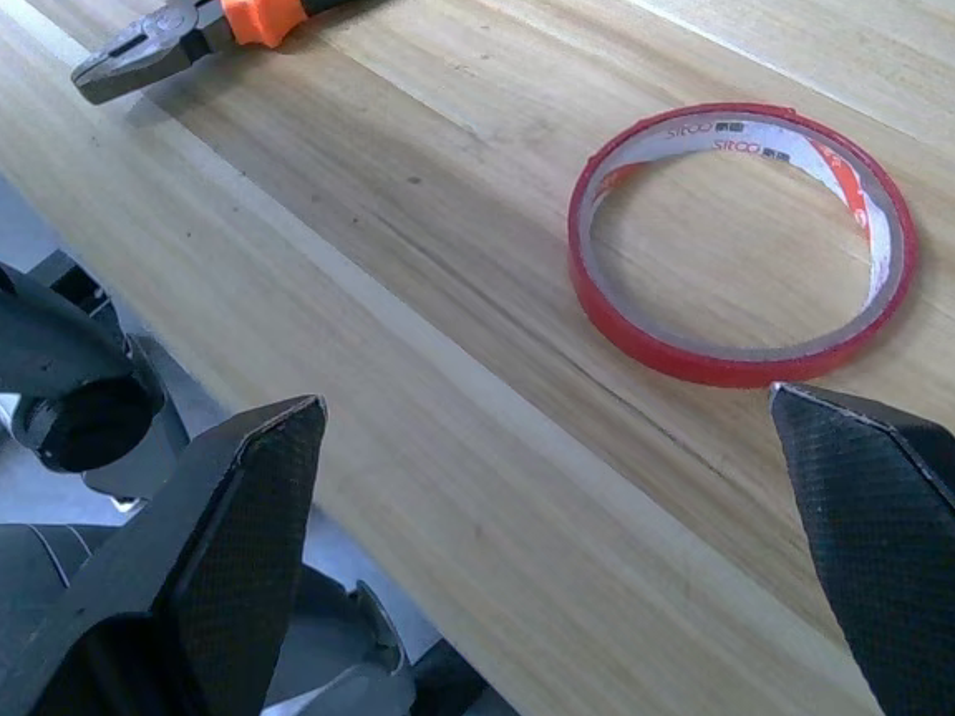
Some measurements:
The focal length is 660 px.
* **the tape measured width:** 0.090 meters
